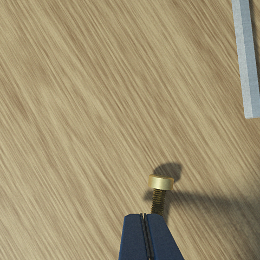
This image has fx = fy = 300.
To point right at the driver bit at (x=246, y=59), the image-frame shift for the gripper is up.
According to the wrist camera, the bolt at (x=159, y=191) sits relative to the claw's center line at 0.6 cm up.
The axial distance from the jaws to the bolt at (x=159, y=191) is 1.0 cm.
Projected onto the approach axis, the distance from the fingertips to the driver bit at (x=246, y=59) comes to 4.1 cm.
